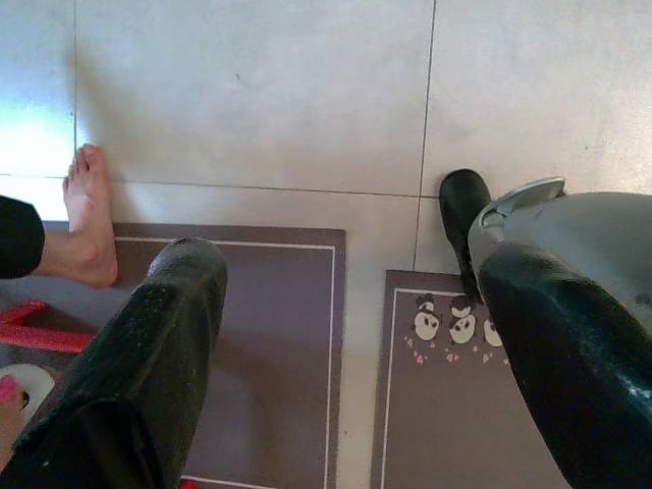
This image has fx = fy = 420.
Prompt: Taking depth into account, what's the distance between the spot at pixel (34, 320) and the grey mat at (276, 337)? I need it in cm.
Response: 42.0 cm.

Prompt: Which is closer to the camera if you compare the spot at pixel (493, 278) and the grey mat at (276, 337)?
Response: The spot at pixel (493, 278).

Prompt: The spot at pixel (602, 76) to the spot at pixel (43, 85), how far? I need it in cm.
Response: 84.2 cm.

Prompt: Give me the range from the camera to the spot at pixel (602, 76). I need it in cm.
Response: 55.5 cm.

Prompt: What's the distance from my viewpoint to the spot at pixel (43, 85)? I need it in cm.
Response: 67.8 cm.

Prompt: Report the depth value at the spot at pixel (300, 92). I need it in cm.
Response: 61.5 cm.

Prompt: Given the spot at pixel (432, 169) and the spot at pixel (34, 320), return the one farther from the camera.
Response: The spot at pixel (34, 320).

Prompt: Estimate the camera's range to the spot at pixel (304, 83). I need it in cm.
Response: 61.3 cm.

